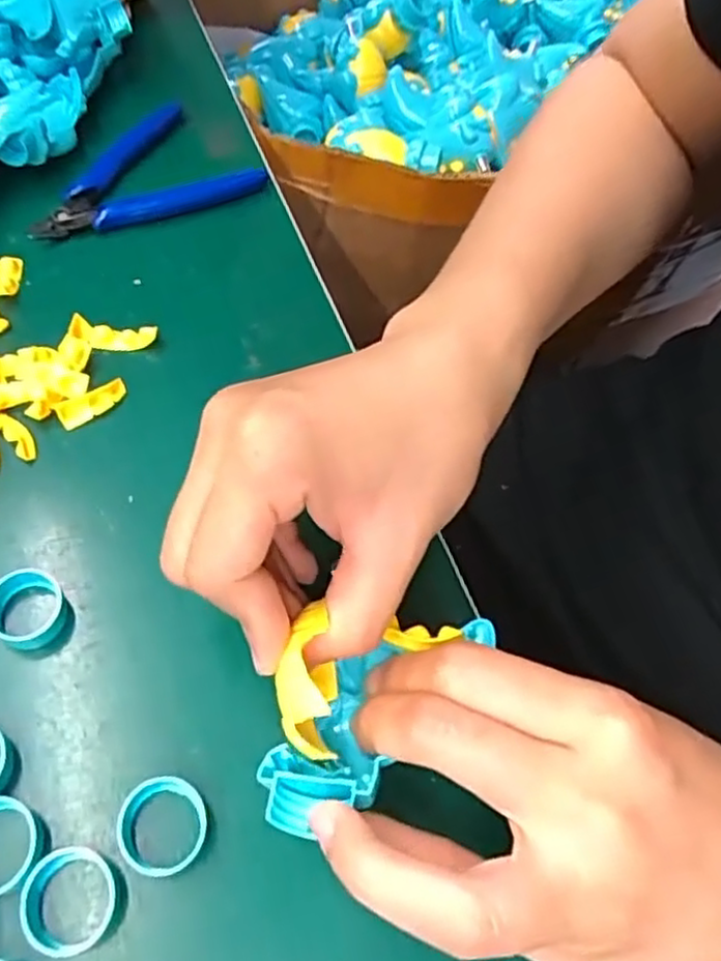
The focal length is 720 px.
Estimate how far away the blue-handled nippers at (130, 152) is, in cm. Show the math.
Endpoints: (32, 229), (266, 170)
Actual span ~ 12.7 cm
Span in pixels = sqrt((266 - 32)**2 + (229 - 170)**2) = 241 px
Depth = focal length * actual span / span in pixels = 720 * 12.7 / 241 = 37.9 cm
